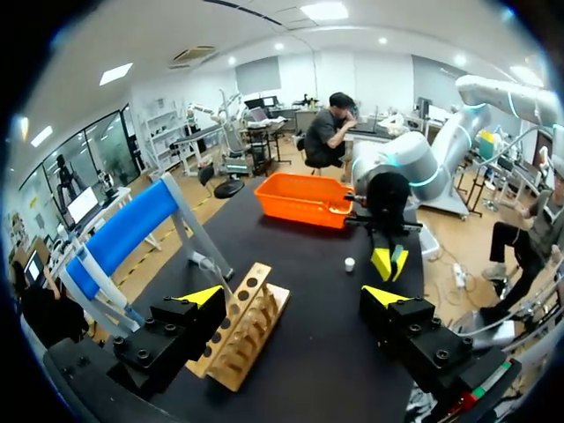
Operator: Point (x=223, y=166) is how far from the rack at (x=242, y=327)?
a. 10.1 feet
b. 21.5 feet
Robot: a.
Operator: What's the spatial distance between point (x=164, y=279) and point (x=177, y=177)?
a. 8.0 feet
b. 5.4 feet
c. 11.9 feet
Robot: c.
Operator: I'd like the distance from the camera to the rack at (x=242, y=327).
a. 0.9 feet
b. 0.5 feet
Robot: a.
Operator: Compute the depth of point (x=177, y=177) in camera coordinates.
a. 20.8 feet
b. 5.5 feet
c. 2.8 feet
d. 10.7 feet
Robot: d.
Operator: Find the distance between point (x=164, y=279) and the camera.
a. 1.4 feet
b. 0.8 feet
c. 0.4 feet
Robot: a.
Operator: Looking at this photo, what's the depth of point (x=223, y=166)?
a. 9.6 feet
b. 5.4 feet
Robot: a.
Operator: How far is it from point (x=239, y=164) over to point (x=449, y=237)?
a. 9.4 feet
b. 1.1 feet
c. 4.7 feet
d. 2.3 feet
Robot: a.
